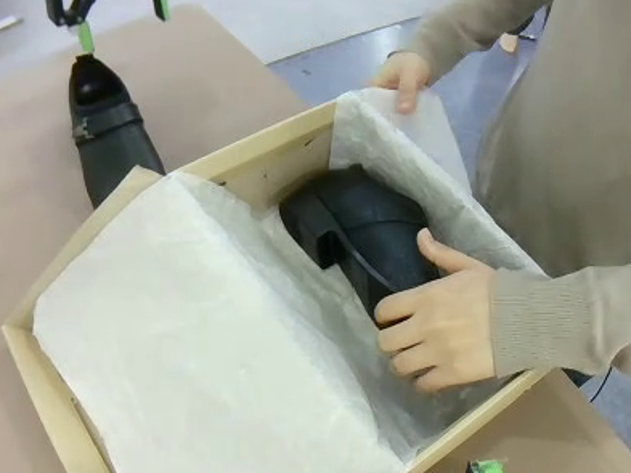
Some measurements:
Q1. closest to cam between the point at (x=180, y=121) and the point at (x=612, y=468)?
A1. Closer: the point at (x=612, y=468)

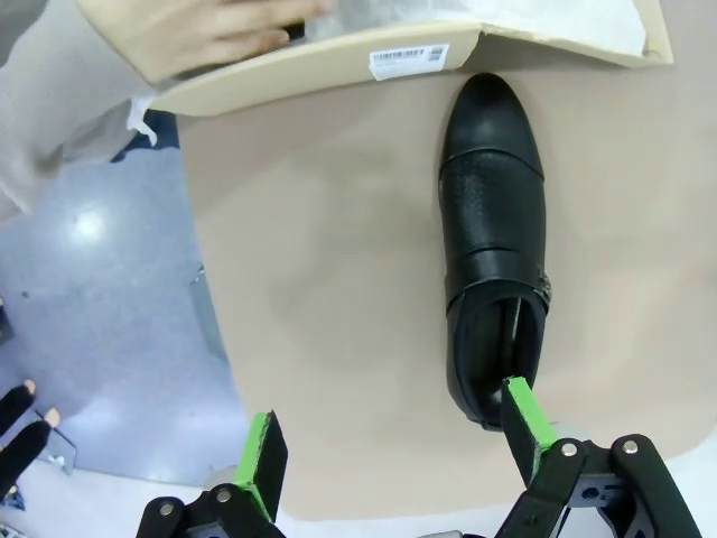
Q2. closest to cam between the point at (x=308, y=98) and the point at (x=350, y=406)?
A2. Closer: the point at (x=308, y=98)

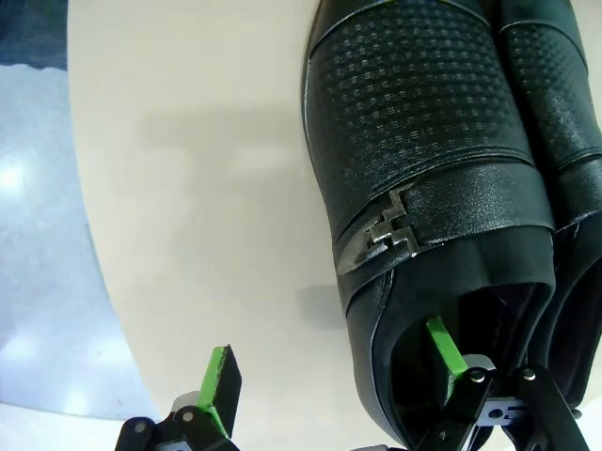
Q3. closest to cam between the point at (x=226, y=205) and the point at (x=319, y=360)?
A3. Closer: the point at (x=226, y=205)

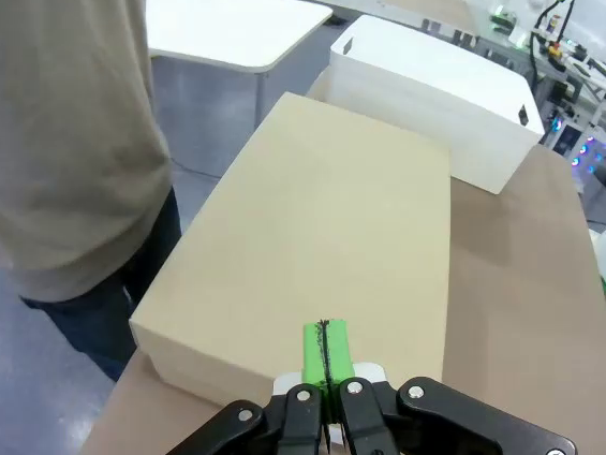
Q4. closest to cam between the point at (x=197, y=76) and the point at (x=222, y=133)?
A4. Closer: the point at (x=222, y=133)

